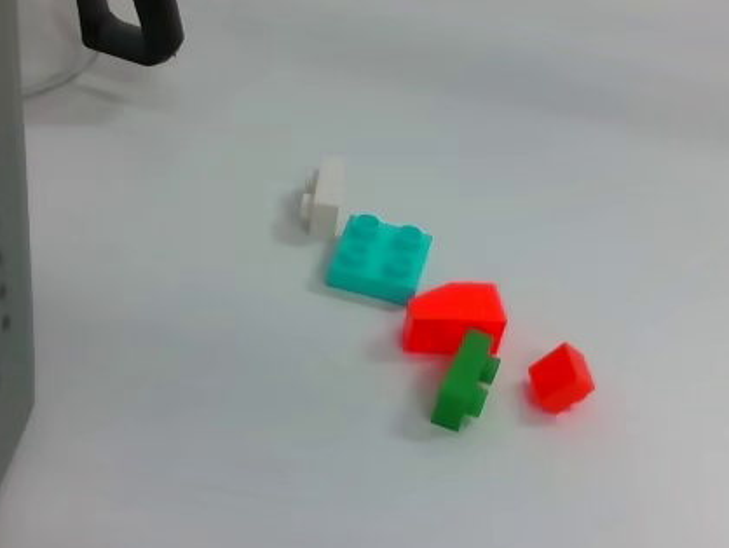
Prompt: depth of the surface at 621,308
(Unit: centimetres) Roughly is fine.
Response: approx. 38 centimetres

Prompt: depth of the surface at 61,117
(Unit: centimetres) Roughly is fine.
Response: approx. 42 centimetres

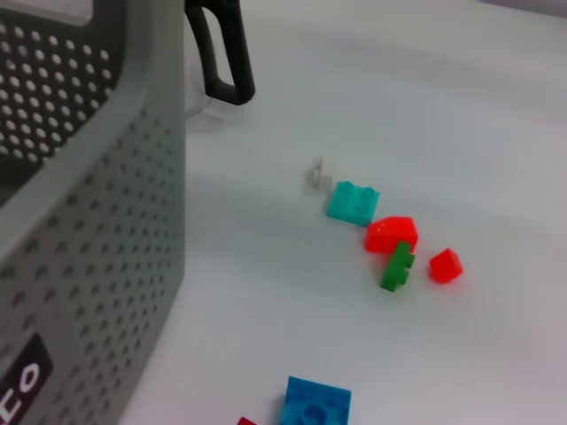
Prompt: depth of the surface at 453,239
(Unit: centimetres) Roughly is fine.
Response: approx. 37 centimetres

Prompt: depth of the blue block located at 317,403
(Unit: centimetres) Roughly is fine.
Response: approx. 26 centimetres

